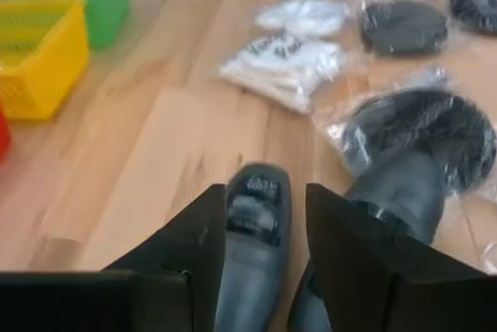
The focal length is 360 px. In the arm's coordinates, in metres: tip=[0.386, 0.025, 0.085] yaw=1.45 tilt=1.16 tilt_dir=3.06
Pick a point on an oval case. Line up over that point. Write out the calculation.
Oval case: at (256, 224)
Going straight down, the gripper lands at: (275, 288)
Gap right in the picture ≈ -0.007 m
Gap up in the picture ≈ 0.029 m
Picture right, in the arm's axes = (cos(yaw), sin(yaw)) = (cos(1.45), sin(1.45)) = (0.121, 0.993)
Picture up, in the arm's axes = (-sin(yaw), cos(yaw)) = (-0.993, 0.121)
Move = gap right · picture right + gap up · picture up = -0.007 · (0.121, 0.993) + 0.029 · (-0.993, 0.121) = (-0.030, -0.003) m
Target = tip + move = (0.386, 0.025) + (-0.030, -0.003) = (0.356, 0.022) m
Length of the move = √((-0.030)² + (-0.003)²) = 0.030 m
Lined up before the move (within 0.02 m)? 0.030 ≥ 0.02, so no
